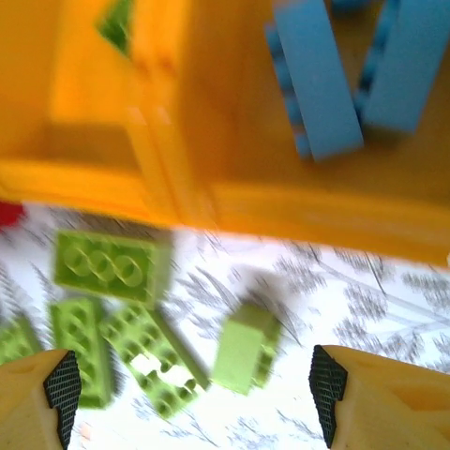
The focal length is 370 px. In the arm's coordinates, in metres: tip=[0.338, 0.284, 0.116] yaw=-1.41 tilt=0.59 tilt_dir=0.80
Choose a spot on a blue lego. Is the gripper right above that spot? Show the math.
Blue lego: pixel (413, 32)
Spot straight below the gripper: (264, 298)
Offset right in the picture ≈ 0.062 m
Offset up in the picture ≈ 0.103 m
Picture right, in the arm's axes = (cos(yaw), sin(yaw)) = (cos(-1.41), sin(-1.41)) = (0.160, -0.987)
Picture up, in the arm's axes = (-sin(yaw), cos(yaw)) = (0.987, 0.160)
Move = offset right * picture right + offset up * picture up = 0.062 * (0.160, -0.987) + 0.103 * (0.987, 0.160) = (0.112, -0.045) m
Target = tip + move = (0.338, 0.284) + (0.112, -0.045) = (0.450, 0.239) m
Length of the move = sqrt(0.112^2 + (-0.045)^2) = 0.121 m
Lined up (within 0.02 m)? 0.121 >= 0.02, so no
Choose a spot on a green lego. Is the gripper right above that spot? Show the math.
Green lego: pixel (78, 318)
Spot straight below the gripper: (264, 298)
Offset right in the picture ≈ -0.107 m
Offset up in the picture ≈ -0.015 m
Picture right, in the arm's axes = (cos(yaw), sin(yaw)) = (cos(-1.41), sin(-1.41)) = (0.160, -0.987)
Picture up, in the arm's axes = (-sin(yaw), cos(yaw)) = (0.987, 0.160)
Move = offset right * picture right + offset up * picture up = -0.107 * (0.160, -0.987) + (-0.015) * (0.987, 0.160) = (-0.032, 0.103) m
Target = tip + move = (0.338, 0.284) + (-0.032, 0.103) = (0.306, 0.387) m
Length of the move = sqrt((-0.032)^2 + 0.103^2) = 0.108 m
Lined up (within 0.02 m)? 0.108 >= 0.02, so no
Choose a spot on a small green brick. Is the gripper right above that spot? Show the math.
Small green brick: pixel (167, 372)
Spot straight below the gripper: (264, 298)
Offset right in the picture ≈ -0.050 m
Offset up in the picture ≈ -0.040 m
Picture right, in the arm's axes = (cos(yaw), sin(yaw)) = (cos(-1.41), sin(-1.41)) = (0.160, -0.987)
Picture up, in the arm's axes = (-sin(yaw), cos(yaw)) = (0.987, 0.160)
Move = offset right * picture right + offset up * picture up = -0.050 * (0.160, -0.987) + (-0.040) * (0.987, 0.160) = (-0.047, 0.043) m
Target = tip + move = (0.338, 0.284) + (-0.047, 0.043) = (0.291, 0.327) m
Length of the move = sqrt((-0.047)^2 + 0.043^2) = 0.064 m
Lined up (within 0.02 m)? 0.064 >= 0.02, so no
